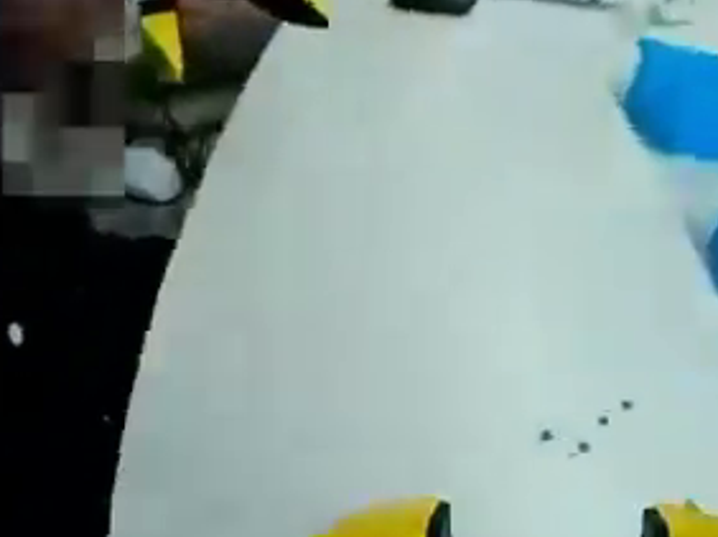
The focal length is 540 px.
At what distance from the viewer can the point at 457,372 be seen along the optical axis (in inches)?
9.71

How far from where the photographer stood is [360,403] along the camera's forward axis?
23.8 centimetres

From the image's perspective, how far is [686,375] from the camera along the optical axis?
9.13 inches

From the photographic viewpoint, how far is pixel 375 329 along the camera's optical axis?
265 millimetres

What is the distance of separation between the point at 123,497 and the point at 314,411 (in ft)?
0.331

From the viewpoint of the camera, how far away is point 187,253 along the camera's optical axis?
0.304 metres

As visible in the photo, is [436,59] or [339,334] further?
[436,59]

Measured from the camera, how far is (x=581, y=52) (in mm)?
496

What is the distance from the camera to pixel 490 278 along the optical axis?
11.20 inches

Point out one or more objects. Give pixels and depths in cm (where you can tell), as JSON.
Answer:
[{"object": "bins", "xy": [716, 103]}, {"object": "resistors", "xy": [584, 446], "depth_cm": 21.6}]

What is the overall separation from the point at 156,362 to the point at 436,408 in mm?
140

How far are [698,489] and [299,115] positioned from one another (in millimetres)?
358

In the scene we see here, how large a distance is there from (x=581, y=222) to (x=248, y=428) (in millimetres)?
228

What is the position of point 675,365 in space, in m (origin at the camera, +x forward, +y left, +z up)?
(0.237, -0.158, -0.052)

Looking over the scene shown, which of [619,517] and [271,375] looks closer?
[619,517]

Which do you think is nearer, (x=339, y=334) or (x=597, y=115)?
(x=339, y=334)

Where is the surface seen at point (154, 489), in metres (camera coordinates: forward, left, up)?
(0.214, 0.098, -0.094)

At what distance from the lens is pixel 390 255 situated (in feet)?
0.980
